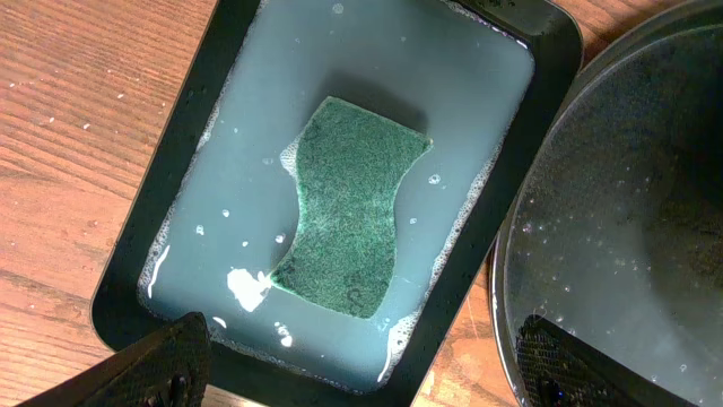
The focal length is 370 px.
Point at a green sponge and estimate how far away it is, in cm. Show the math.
Position in the image: (357, 153)
Opposite edges: (316, 303), (373, 114)
Span in the image = sqrt((373 - 316)**2 + (303 - 114)**2) = 197 px
Real span ~ 12.2 cm
Distance from the camera = focal length * real span / span in the image = 370 * 12.2 / 197 = 22.9 cm
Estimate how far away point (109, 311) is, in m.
0.206
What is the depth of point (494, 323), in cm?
24.7
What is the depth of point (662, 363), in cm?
26.6
